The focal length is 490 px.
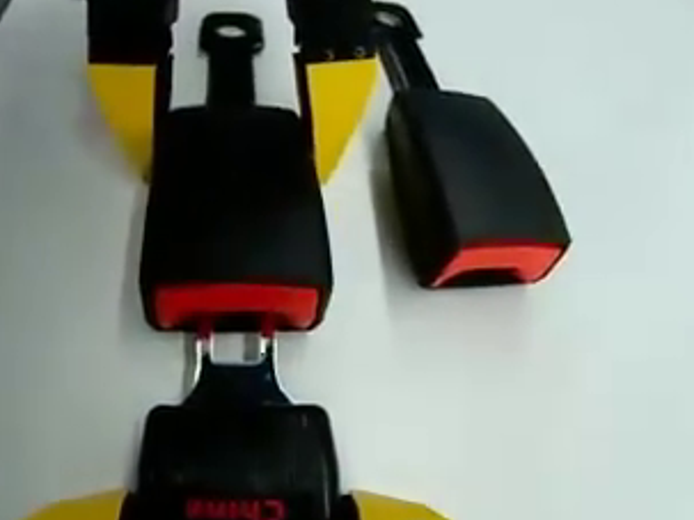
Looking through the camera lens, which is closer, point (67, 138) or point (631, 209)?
point (67, 138)

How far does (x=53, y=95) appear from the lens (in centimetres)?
17.4

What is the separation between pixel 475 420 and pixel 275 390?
69 millimetres

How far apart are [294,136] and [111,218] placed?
70 mm

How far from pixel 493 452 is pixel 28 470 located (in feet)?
0.485

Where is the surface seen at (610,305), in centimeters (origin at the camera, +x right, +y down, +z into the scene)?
(11.6, 1.9, 18.8)

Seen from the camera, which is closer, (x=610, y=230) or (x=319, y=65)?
(x=319, y=65)

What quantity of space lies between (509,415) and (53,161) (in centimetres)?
19.2

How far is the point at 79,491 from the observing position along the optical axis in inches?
4.50

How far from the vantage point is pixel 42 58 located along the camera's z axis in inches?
7.18

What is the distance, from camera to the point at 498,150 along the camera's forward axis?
167mm

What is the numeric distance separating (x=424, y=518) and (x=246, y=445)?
47mm

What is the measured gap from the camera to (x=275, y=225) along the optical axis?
0.134 meters

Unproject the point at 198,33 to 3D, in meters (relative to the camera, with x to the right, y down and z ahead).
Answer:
(-0.066, -0.109, 0.205)

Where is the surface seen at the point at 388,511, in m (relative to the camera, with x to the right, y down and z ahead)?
(0.012, 0.055, 0.097)

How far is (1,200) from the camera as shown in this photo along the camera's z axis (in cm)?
14.7

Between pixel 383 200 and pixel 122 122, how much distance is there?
0.319 ft

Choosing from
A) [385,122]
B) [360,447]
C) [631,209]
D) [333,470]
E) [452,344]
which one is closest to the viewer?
[333,470]

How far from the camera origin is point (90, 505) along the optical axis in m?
0.082

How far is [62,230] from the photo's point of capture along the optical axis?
0.148 metres

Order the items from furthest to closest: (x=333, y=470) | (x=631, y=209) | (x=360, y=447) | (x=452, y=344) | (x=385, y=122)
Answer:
(x=631, y=209) → (x=385, y=122) → (x=452, y=344) → (x=360, y=447) → (x=333, y=470)

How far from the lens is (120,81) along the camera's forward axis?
132mm

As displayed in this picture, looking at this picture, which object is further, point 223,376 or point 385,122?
point 385,122
